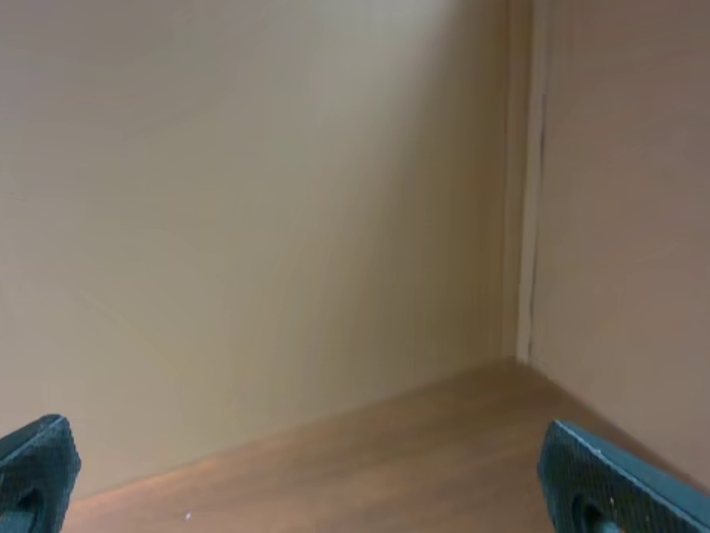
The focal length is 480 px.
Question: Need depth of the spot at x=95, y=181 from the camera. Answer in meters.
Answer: Around 0.553 m.

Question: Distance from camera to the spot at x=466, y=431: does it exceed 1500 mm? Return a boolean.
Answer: False

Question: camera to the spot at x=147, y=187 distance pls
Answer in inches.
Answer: Around 22.7 in.

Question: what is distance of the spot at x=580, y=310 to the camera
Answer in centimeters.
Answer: Around 74.9 cm.

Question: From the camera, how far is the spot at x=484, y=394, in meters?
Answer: Around 0.826 m.

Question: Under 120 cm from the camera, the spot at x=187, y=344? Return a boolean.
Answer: True

